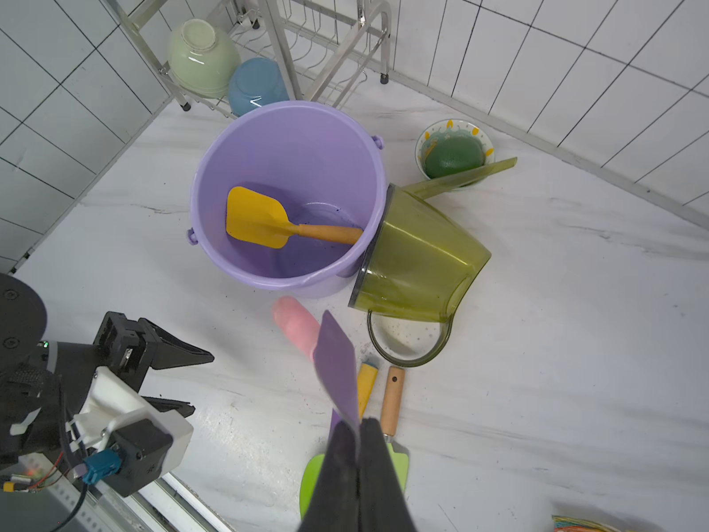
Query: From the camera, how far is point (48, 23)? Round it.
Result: I'd estimate 0.45 meters.
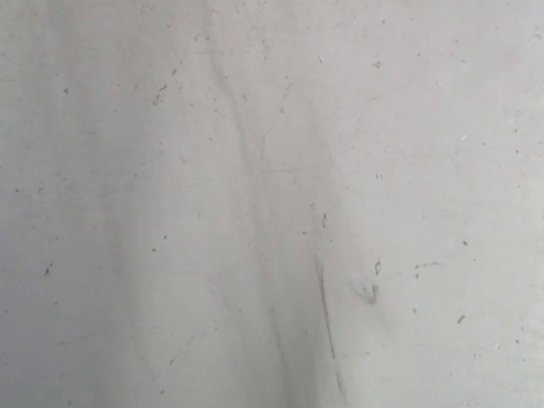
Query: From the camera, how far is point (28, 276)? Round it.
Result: I'd estimate 0.19 meters.
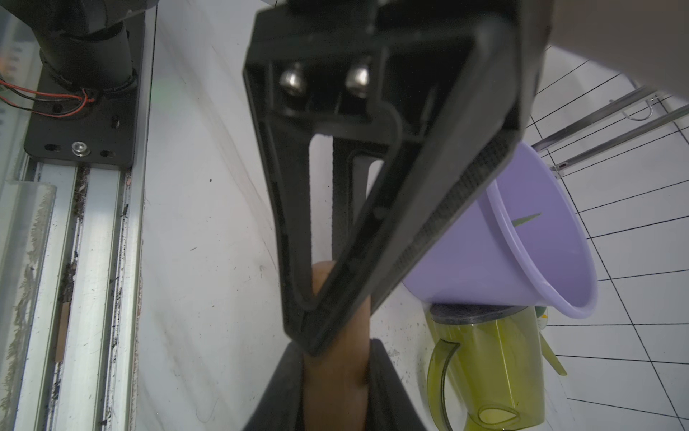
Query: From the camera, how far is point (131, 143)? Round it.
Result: I'd estimate 0.24 meters.
